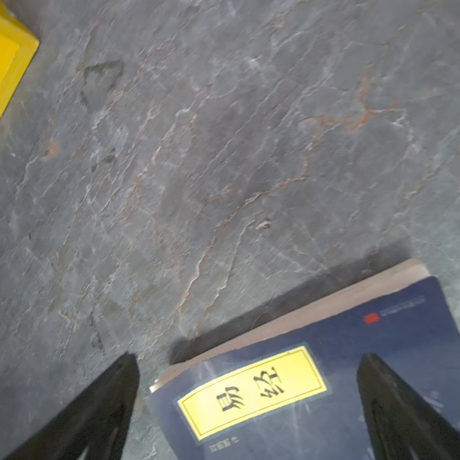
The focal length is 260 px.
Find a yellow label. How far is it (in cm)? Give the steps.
Location: (275, 382)
Edges: (185, 417), (316, 366)
Apparent span = √((316 − 185)² + (417 − 366)²) = 141 px
Real span ≈ 9.2 cm
Depth = focal length × real span ÷ apparent span = 260 × 9.2 ÷ 141 = 17.0 cm
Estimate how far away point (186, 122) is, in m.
0.19
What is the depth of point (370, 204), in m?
0.16
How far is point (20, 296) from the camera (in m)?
0.24
